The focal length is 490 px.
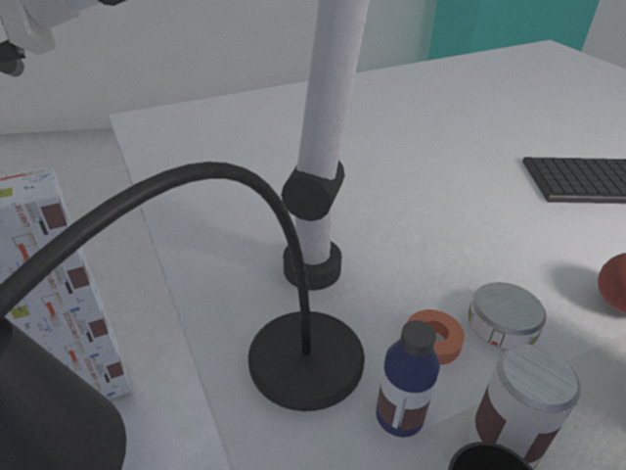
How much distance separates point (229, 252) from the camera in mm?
703

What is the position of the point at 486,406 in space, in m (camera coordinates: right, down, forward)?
(0.155, 0.153, 0.435)

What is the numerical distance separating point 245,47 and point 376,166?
2050 millimetres

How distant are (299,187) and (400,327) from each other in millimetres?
212

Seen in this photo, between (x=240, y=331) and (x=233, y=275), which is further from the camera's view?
(x=233, y=275)

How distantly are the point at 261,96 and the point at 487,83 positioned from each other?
55.9cm

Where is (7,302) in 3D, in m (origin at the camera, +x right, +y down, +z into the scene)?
(-0.125, 0.027, 0.200)

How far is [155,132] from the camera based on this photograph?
0.98 m

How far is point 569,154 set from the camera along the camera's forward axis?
0.94m

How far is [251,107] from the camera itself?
1.08 meters

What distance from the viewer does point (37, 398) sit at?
20.4cm

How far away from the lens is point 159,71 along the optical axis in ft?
8.79

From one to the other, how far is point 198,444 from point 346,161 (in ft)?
3.08

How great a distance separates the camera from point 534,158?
35.15 inches

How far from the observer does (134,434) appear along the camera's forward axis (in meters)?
1.39

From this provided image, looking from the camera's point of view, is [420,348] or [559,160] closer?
[420,348]

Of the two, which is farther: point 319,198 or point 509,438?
point 319,198
